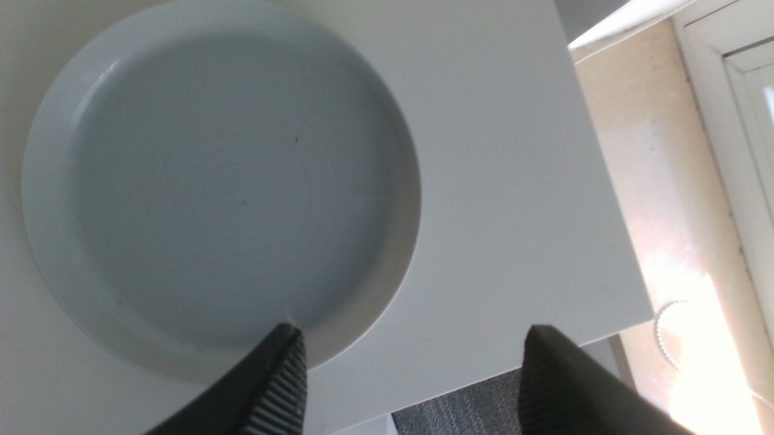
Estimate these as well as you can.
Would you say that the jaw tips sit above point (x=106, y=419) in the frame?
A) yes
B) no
A

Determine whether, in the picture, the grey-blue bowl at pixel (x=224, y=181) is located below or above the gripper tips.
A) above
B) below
A

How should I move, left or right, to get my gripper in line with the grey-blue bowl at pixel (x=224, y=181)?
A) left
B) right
A

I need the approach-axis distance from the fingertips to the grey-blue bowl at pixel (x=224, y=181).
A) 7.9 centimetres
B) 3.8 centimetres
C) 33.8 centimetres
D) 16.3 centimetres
D

